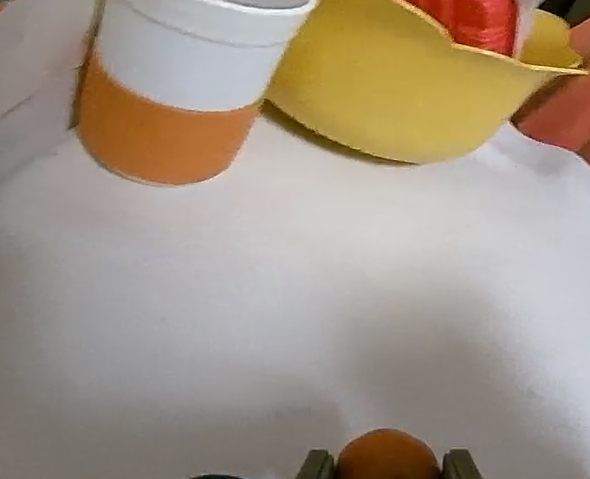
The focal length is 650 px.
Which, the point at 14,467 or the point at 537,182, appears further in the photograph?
the point at 537,182

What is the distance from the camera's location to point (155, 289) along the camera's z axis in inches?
9.13

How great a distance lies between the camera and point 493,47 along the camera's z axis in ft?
1.013

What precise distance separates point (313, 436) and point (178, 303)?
68 millimetres

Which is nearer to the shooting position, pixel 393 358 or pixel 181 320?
pixel 181 320

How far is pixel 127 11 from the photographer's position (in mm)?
227

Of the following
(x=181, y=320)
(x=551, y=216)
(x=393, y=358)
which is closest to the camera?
(x=181, y=320)

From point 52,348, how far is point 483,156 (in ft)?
1.061

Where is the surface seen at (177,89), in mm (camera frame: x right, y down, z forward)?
(-46, -58, 242)

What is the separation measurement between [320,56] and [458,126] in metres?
0.083

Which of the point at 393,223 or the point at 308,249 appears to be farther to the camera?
the point at 393,223

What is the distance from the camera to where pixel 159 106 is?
0.808 ft

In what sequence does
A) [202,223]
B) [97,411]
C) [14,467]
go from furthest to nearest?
[202,223] → [97,411] → [14,467]

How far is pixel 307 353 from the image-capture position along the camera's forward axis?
0.774ft

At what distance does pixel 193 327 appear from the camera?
0.225m

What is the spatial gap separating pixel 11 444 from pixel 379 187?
0.769ft

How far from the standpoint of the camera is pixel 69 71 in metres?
0.261

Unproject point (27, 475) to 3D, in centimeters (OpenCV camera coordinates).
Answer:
(-7.7, 6.3, 16.1)

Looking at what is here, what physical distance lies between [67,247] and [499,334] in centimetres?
19.3

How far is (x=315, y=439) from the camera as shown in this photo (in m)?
0.207

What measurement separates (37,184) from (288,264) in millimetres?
111

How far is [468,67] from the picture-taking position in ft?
0.918

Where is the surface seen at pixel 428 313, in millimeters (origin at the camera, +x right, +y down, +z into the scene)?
(59, 32, 279)
